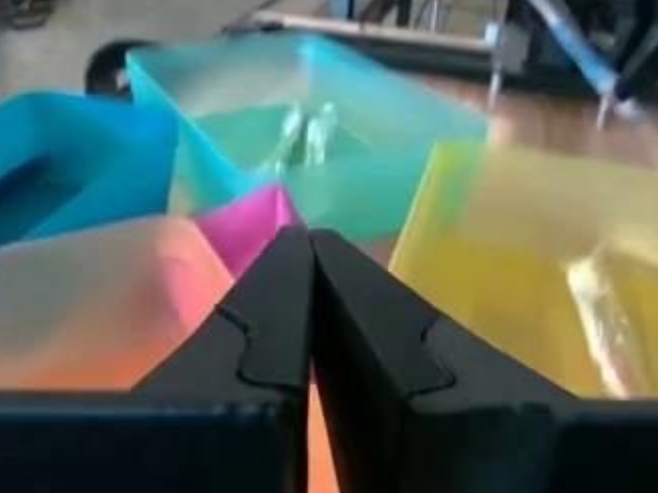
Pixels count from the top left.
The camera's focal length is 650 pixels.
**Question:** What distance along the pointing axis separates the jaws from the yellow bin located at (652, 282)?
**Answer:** 280 millimeters

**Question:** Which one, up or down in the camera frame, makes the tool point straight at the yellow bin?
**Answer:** Down

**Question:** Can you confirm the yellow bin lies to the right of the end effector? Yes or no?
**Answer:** Yes

